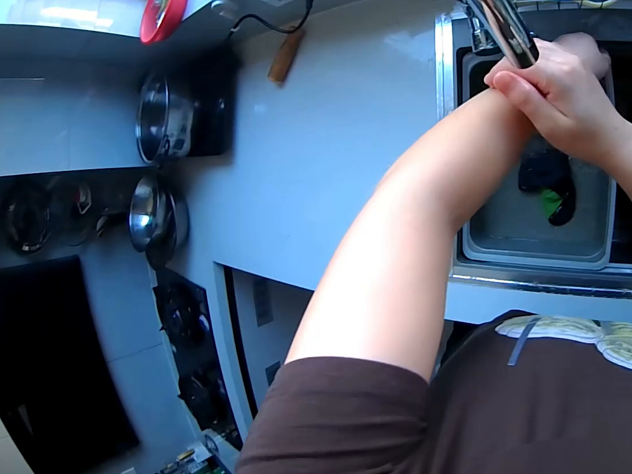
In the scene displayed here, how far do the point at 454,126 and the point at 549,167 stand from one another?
380 millimetres

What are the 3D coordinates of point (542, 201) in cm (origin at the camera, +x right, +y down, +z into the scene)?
(38.7, -5.6, 51.3)

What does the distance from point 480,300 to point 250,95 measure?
69.5cm

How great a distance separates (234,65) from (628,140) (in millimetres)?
861

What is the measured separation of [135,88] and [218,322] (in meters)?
0.763

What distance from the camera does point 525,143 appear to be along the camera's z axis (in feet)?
0.809

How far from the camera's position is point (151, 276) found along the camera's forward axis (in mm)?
1442

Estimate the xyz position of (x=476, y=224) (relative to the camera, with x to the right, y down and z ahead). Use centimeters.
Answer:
(29.0, -2.0, 59.3)

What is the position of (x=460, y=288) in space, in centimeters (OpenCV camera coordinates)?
(21.8, 8.3, 50.3)

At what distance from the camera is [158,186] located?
1002 millimetres

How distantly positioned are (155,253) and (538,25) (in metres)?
1.208

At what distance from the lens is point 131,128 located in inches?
36.77

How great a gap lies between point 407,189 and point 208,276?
959mm

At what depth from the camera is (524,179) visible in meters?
0.526

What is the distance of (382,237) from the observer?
0.213 meters

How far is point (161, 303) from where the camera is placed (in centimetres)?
132.1

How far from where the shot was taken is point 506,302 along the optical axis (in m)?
0.438

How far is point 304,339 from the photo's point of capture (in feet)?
0.668
